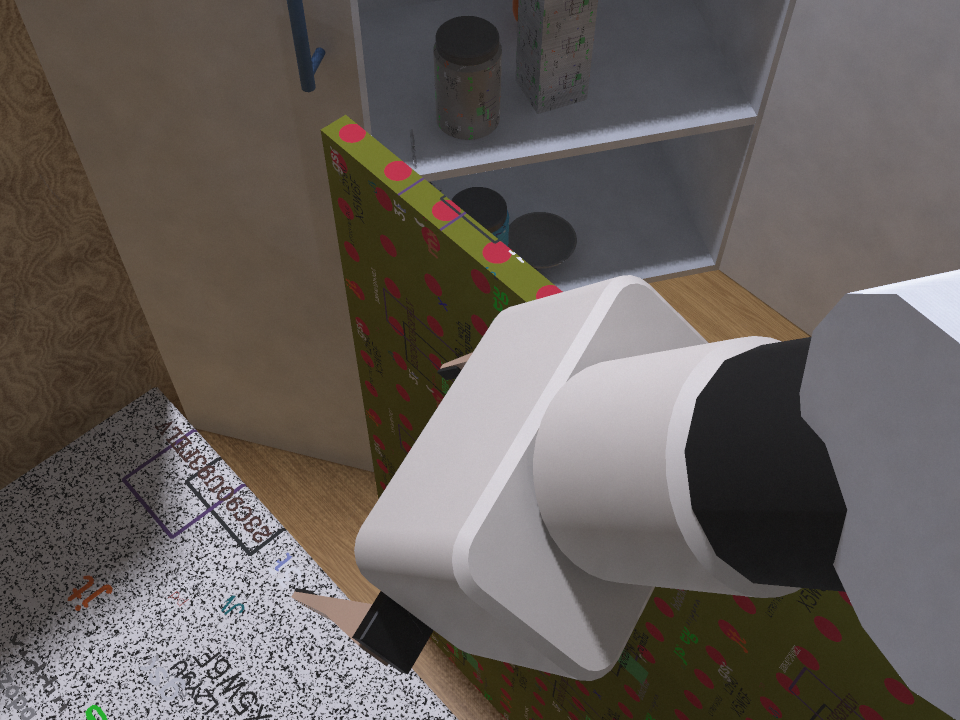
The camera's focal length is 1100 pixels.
1. what is distance of the point at (86, 8) to the camera
Answer in centimetres. Tell me briefly.
The depth is 86.9 cm.
2. What's farther from the viewpoint: the point at (218, 479) or the point at (637, 412)? Tell me briefly.
That would be the point at (218, 479).
3. closer one? the point at (408, 65) / the point at (598, 579)
Tell me briefly.
The point at (598, 579) is in front.
4. In this image, is the point at (428, 15) over 77 cm away from the camera? Reply YES or NO.
YES.
5. Where along the depth axis is the point at (879, 185), counting from the camera? Answer in centimetres. Tell me briefly.
126.9 cm, roughly.
6. How far does the point at (637, 412) sit from the point at (428, 15)? Answer in centimetres. Tell me briefly.
The distance is about 130.9 cm.
7. Can you measure the point at (408, 65) to the point at (598, 579)? Answer in centimetres. Tell me briefly.
Around 120.9 cm.
